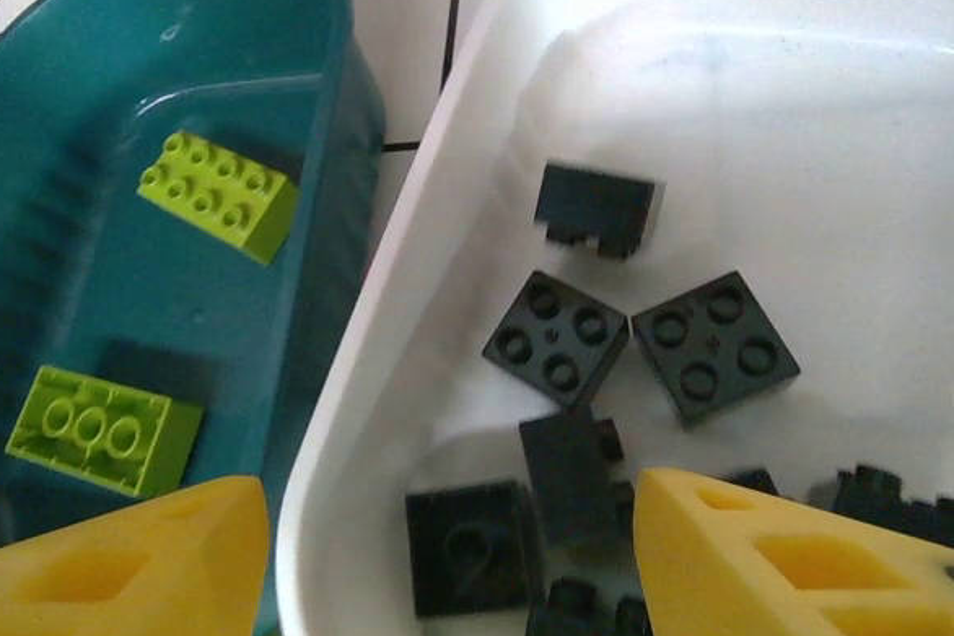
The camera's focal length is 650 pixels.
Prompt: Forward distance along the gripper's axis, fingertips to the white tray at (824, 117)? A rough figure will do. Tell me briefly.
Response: Roughly 136 millimeters.

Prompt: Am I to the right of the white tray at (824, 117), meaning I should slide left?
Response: No

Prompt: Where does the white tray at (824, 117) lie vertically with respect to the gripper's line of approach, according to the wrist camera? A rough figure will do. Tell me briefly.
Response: Around 25 millimeters up, I think.

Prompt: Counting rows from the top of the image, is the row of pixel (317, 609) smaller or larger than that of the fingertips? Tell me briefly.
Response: The row number is larger for pixel (317, 609).

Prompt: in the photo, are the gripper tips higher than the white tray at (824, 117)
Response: No.

